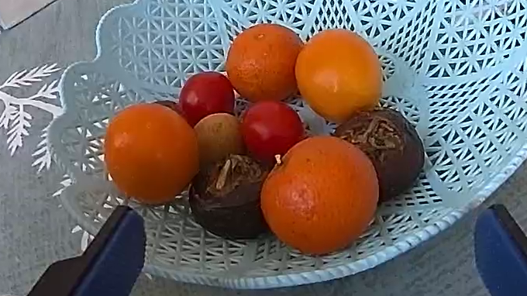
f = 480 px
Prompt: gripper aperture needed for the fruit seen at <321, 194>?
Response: 3.4 centimeters

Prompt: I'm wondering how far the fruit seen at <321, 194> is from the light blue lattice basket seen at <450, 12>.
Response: 12.8 centimeters

